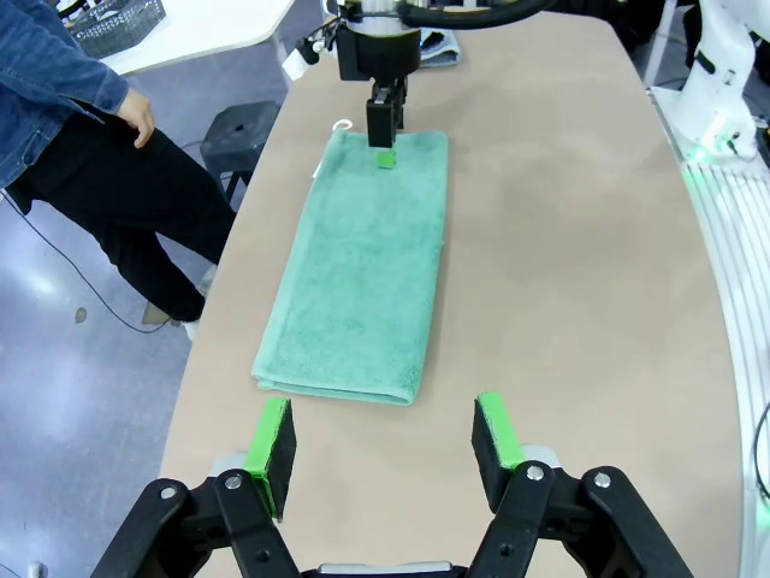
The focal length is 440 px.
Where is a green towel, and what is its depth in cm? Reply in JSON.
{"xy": [349, 325], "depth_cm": 43.9}
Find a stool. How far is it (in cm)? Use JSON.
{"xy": [238, 131], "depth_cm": 136.2}
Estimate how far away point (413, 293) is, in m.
0.447
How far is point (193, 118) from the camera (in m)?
2.170
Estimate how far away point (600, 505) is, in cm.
8.2
